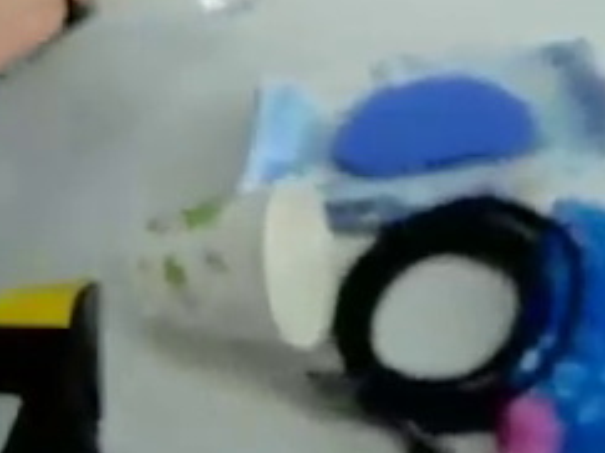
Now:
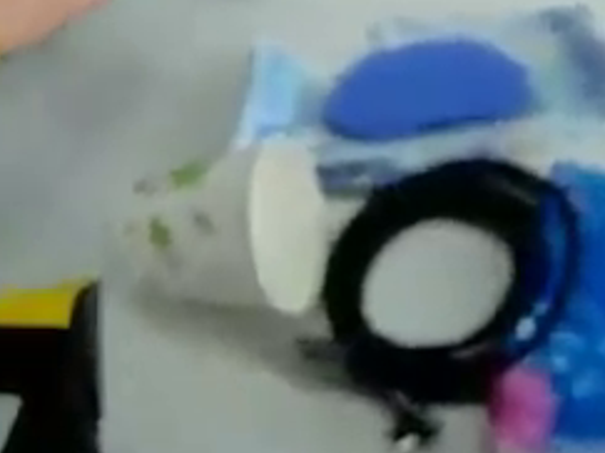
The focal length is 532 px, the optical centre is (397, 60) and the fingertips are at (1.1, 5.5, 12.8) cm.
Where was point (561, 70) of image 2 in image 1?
[562, 106]
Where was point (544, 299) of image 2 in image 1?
[549, 332]
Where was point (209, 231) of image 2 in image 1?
[222, 270]
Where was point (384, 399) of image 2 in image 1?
[396, 429]
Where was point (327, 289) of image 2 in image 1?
[337, 324]
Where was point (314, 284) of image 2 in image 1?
[325, 320]
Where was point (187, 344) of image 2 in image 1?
[201, 376]
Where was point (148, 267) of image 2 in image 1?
[163, 305]
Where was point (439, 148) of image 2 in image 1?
[446, 185]
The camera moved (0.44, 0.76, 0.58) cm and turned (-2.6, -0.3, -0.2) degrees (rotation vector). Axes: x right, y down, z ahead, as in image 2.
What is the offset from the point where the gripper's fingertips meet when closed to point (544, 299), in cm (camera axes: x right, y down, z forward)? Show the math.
Match in image 1: (549, 332)
Lens distortion: too large to triangulate
Depth by eye ≈ 17.2 cm
Right of the camera ≈ 5.3 cm
Down from the camera ≈ 8.6 cm
Offset = (right, down, depth) - fingertips = (5.3, 8.6, 17.2) - (1.1, 5.5, 12.8) = (4.2, 3.1, 4.4) cm
Between the fingers? no
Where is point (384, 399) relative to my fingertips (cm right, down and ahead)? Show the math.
Match in image 1: (396, 429)
Lens distortion: too large to triangulate
Depth by eye ≈ 15.8 cm
Right of the camera ≈ -0.4 cm
Down from the camera ≈ 11.8 cm
Offset = (right, down, depth) - fingertips = (-0.4, 11.8, 15.8) - (1.1, 5.5, 12.8) = (-1.5, 6.3, 3.0) cm
Between the fingers? no
